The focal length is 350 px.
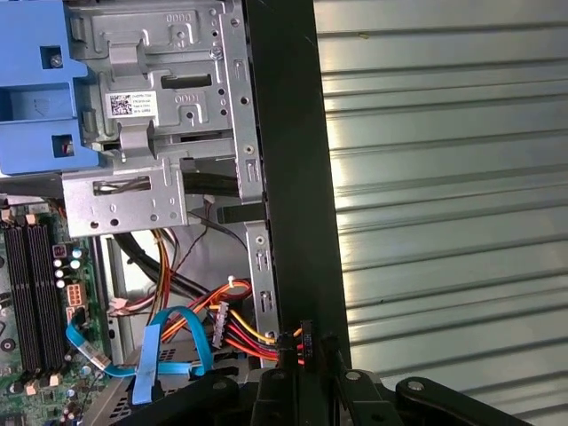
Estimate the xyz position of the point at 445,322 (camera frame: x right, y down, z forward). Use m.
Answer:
(0.180, 0.117, 0.388)

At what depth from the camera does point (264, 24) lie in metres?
0.179

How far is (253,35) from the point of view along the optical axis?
7.02 inches

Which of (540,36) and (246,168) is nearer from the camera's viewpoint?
(246,168)

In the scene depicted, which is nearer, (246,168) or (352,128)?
(246,168)

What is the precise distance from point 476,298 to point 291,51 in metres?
0.347

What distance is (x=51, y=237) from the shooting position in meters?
0.312

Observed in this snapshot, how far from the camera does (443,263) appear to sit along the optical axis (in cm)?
38.5

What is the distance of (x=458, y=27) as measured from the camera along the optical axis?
0.379 meters

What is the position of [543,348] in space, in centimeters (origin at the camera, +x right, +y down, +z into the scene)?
(30.2, 15.2, 40.3)

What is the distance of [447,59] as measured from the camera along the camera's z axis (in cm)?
37.8

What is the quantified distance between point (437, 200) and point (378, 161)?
0.079 metres

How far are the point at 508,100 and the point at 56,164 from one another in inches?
17.14

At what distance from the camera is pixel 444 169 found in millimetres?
381

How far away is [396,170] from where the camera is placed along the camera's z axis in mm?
375

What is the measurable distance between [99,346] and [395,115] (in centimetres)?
37.1

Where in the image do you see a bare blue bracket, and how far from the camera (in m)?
[31,97], 0.174 m

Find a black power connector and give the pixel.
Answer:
(302, 339)
